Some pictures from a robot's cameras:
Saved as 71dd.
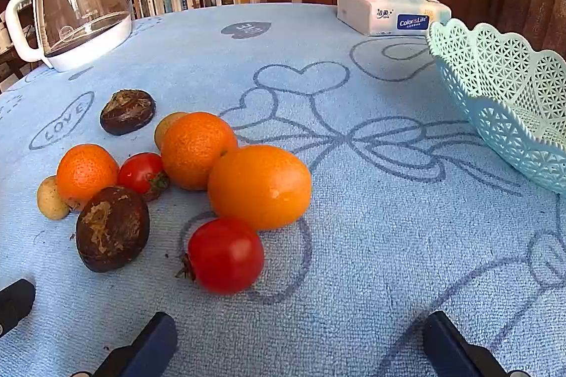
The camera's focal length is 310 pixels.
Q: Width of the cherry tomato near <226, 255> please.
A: 0.03 m.
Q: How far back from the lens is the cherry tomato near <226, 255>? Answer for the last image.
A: 0.10 m.
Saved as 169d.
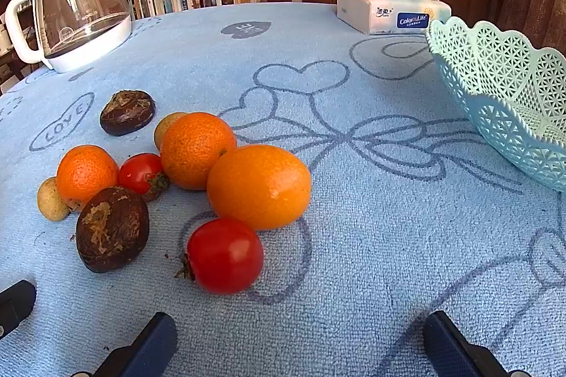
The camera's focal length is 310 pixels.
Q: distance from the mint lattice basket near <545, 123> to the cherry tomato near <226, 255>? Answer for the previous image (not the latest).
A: 0.28 m.
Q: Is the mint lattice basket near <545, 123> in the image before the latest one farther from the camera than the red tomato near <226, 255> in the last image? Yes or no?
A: Yes.
